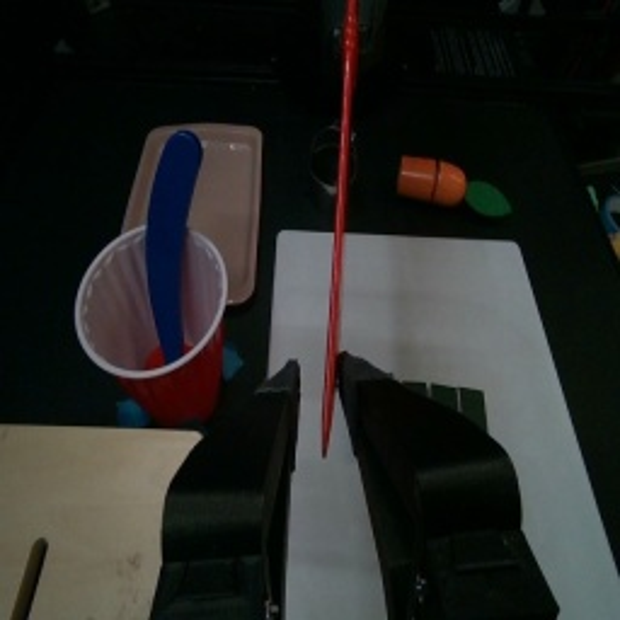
- range the surface at column 61, row 536 to the board located at column 461, row 303: 15.8 in.
- range the surface at column 427, row 277 to the surface at column 546, row 151: 11.5 in.
- range the surface at column 61, row 417 to the surface at column 39, row 495: 7.4 in.
- range the surface at column 10, row 473 to the surface at column 240, row 100: 20.2 in.
- the surface at column 240, row 100 compared to the board located at column 461, row 303, nearer: The board located at column 461, row 303.
- the surface at column 10, row 473 camera distance: 8.2 in.
- camera-to-surface at column 427, row 277 distance: 17.7 in.
- the surface at column 61, row 417 depth value: 14.4 in.
